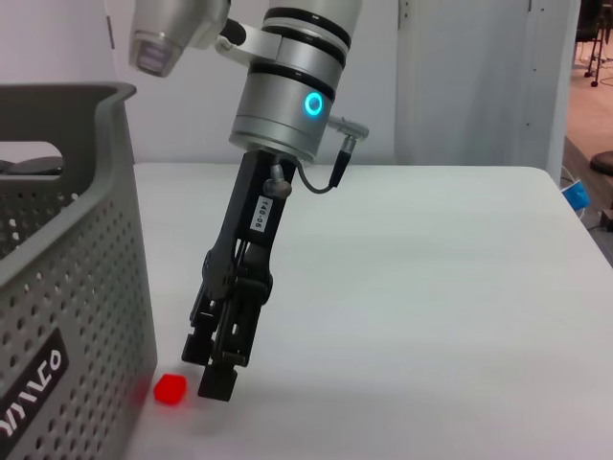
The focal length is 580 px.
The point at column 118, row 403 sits 32.1 cm from the camera.
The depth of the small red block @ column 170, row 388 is 37.8 cm.
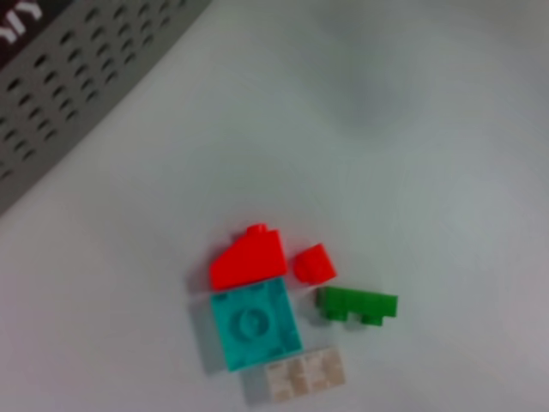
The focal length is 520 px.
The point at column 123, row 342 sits 21.4 cm from the camera.
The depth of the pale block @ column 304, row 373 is 21.6 cm.
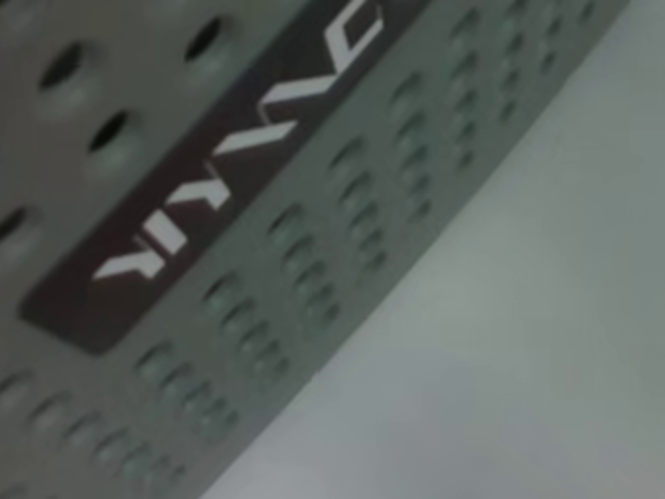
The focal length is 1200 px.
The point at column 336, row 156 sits 13.2 cm from the camera.
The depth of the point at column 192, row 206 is 11.1 cm.
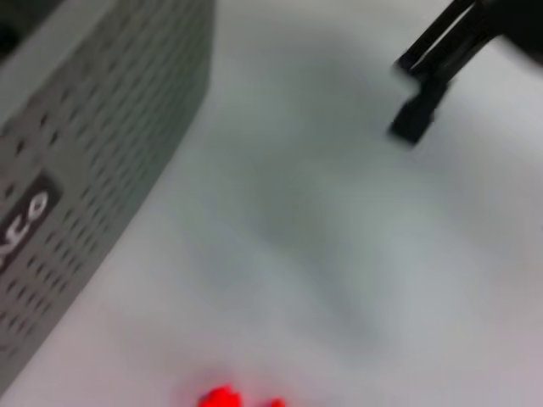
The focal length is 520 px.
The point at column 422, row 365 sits 26.0 cm from the camera.
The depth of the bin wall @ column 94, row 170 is 18.5 cm.
